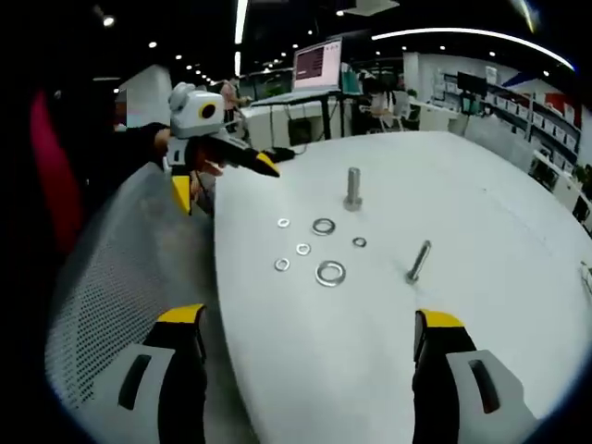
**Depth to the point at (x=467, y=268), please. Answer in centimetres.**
Approximately 20 centimetres.

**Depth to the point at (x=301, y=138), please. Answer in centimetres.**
Approximately 221 centimetres.

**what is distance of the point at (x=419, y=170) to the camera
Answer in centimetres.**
Approximately 42 centimetres.

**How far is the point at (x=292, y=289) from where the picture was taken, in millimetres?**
Approximately 215 millimetres.

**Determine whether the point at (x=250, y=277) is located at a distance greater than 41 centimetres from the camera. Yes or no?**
No.

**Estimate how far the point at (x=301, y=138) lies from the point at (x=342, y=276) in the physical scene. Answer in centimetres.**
Approximately 228 centimetres.

